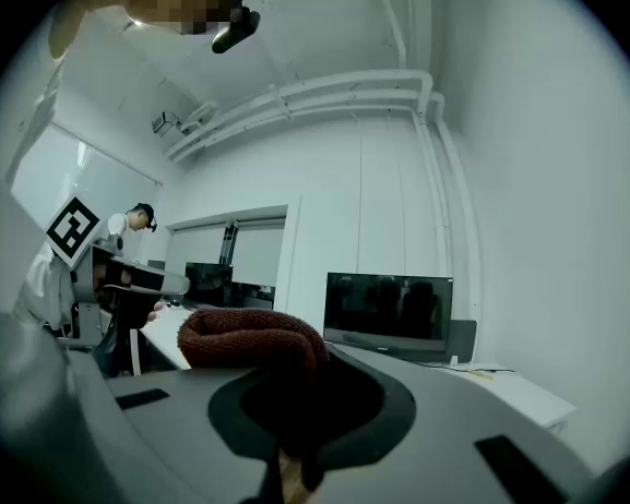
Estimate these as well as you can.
> The spot at pixel (409,139) — depth?
[A] 0.58 metres
[B] 1.17 metres
[C] 0.28 metres
[D] 0.14 metres
B
> In terms of depth, which comes first from the camera: the spot at pixel (367,253) or the spot at pixel (218,172)?
[A] the spot at pixel (367,253)
[B] the spot at pixel (218,172)
A
> Depth estimate for the spot at pixel (173,203), please.
[A] 2.09 metres
[B] 5.39 metres
[C] 3.36 metres
A
> Compared with the spot at pixel (385,130), is the spot at pixel (320,311) farther from the camera?
[A] Yes
[B] No
B
> Work out how far the spot at pixel (297,151) is from the camera's viewpoint.
[A] 4.25 metres
[B] 7.17 metres
[C] 1.50 metres
[D] 2.52 metres
C
> How far would I have to move to get from the spot at pixel (367,253) to the spot at pixel (320,311) in a straight line?
[A] 0.49 metres
[B] 0.27 metres
[C] 0.90 metres
[D] 1.64 metres
A
> What is the true 3D distance from the spot at pixel (297,151) to the spot at pixel (173,203)?
[A] 1.15 metres
[B] 2.14 metres
[C] 0.62 metres
B
